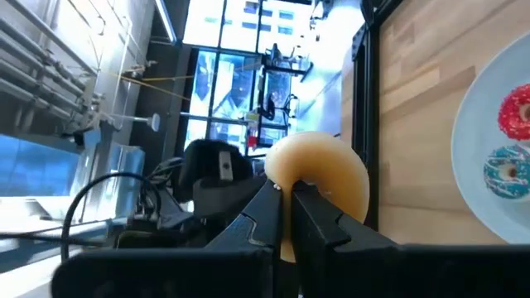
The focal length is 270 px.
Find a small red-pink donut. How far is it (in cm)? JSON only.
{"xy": [517, 113], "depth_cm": 22.6}
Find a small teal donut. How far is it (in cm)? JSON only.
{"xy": [505, 172], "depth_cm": 23.1}
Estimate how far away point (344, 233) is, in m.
0.063
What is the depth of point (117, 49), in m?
3.401
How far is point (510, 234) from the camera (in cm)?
23.2
